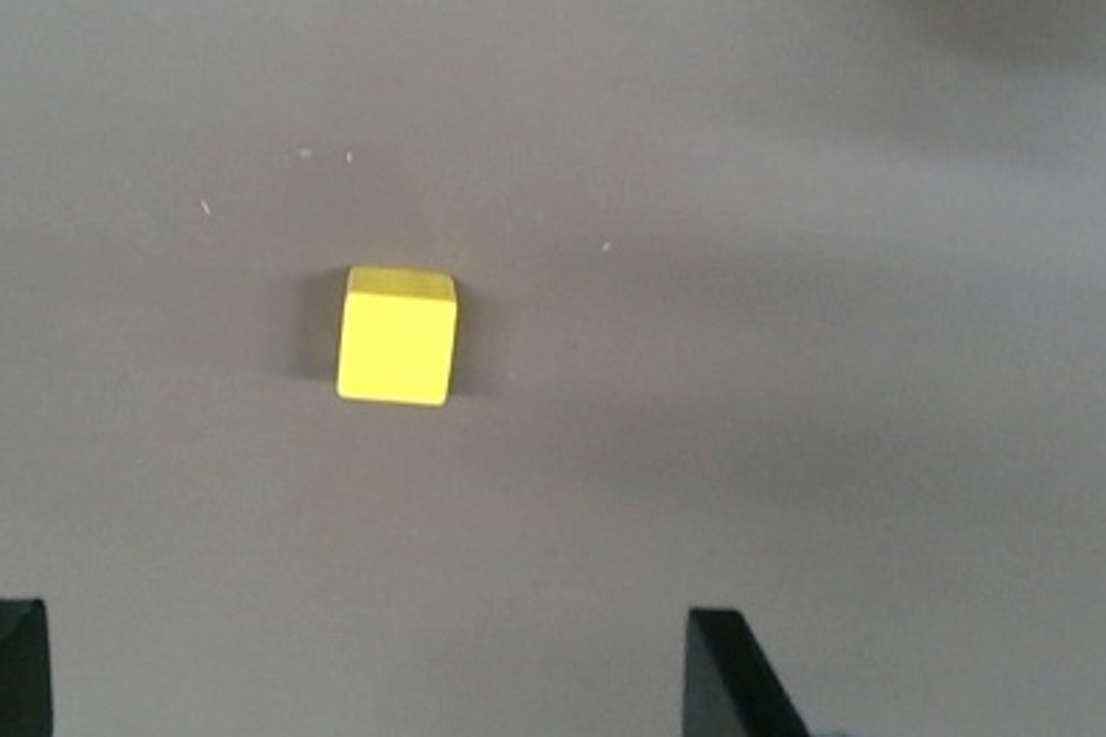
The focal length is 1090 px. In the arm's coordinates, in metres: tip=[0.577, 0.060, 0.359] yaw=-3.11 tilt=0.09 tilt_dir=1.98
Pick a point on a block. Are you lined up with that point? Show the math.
Block: pixel (393, 334)
Going straight down, the gripper lands at: (393, 216)
Error right in the image ≈ -0.001 m
Error up in the image ≈ -0.045 m
Image right, in the arm's axes = (cos(yaw), sin(yaw)) = (cos(-3.11), sin(-3.11)) = (-1.000, -0.032)
Image up, in the arm's axes = (-sin(yaw), cos(yaw)) = (0.032, -1.000)
Move = error right × image right + error up × image up = -0.001 × (-1.000, -0.032) + (-0.045) × (0.032, -1.000) = (0.000, 0.045) m
Goal = tip + move = (0.577, 0.060) + (0.000, 0.045) = (0.577, 0.105) m
Length of the move = √(0.000² + 0.045²) = 0.045 m
Lined up (within 0.02 m)? 0.045 ≥ 0.02, so no
